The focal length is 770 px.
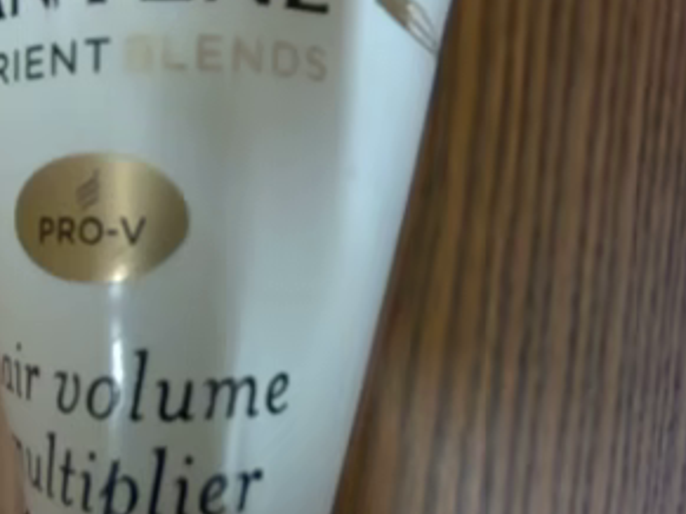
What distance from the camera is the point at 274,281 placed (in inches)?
2.25

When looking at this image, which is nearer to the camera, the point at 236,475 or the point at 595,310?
the point at 236,475

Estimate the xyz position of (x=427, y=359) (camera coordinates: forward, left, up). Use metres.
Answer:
(0.173, -0.017, -0.022)

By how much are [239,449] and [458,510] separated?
128mm

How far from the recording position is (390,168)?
63 mm

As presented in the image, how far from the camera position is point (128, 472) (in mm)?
56

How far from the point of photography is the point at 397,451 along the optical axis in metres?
0.175

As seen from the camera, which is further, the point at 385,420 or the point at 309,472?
the point at 385,420

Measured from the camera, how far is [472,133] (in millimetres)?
167

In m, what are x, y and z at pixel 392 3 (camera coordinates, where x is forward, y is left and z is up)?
(0.060, -0.004, 0.019)

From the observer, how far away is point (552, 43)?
165 millimetres

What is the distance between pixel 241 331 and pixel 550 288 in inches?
4.87

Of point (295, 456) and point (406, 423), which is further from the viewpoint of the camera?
point (406, 423)

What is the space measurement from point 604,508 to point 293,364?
134mm

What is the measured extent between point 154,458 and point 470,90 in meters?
0.127

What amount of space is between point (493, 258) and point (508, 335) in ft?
0.054

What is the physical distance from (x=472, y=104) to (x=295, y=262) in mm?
117

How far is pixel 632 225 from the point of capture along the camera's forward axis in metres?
0.168

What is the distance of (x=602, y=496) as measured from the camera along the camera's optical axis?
17.4 centimetres

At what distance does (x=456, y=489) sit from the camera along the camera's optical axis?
17.5 cm

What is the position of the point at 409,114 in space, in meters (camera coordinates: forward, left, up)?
(0.064, -0.005, 0.012)
